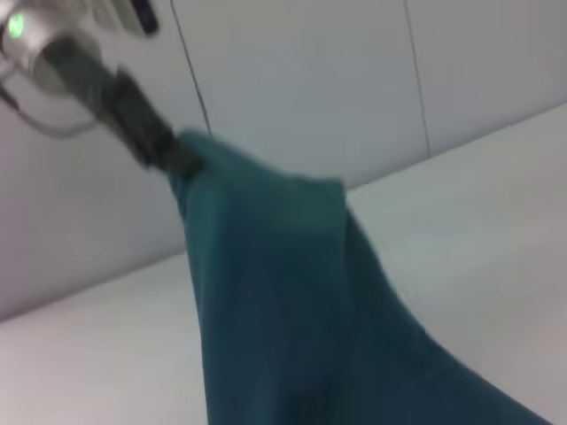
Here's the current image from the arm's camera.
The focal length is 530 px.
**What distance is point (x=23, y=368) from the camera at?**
57.7 centimetres

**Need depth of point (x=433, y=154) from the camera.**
96.6 centimetres

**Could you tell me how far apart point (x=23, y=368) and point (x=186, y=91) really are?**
40.0 centimetres

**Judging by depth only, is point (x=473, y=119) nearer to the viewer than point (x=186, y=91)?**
No

